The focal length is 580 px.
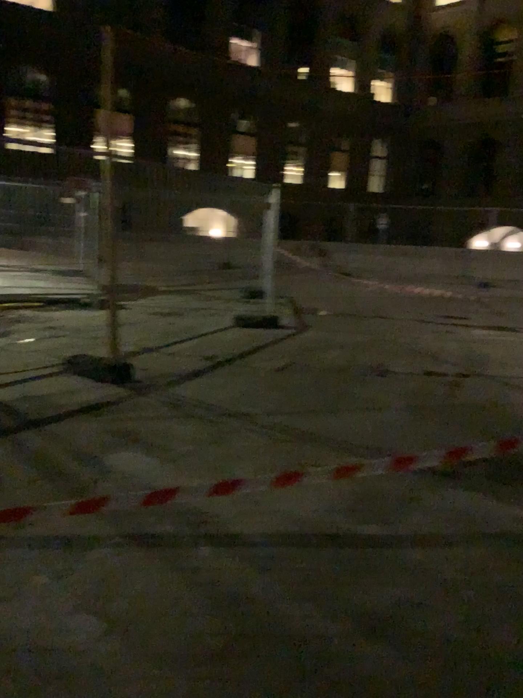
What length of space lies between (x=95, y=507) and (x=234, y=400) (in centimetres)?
186

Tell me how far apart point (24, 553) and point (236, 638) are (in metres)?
1.05

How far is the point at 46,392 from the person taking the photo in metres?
4.54

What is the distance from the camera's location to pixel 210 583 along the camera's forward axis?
2281mm

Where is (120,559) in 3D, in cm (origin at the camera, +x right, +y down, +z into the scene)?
(-59, 91, 243)

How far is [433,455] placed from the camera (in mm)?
3715

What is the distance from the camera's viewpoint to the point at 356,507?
9.87ft

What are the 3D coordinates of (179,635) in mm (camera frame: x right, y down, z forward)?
(-277, 1008, 1990)

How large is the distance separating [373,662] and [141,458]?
75.9 inches

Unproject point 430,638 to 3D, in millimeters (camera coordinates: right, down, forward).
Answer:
(594, 1036, 2027)

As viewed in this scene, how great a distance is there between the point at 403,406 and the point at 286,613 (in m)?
2.72

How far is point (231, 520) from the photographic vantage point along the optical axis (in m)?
2.80

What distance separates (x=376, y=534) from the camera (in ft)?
8.96

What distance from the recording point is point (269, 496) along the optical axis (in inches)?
122

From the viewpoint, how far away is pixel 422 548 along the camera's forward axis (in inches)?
103

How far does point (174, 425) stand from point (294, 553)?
66.7 inches

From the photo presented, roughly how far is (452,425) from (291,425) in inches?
47.3

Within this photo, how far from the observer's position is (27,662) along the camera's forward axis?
72.9 inches
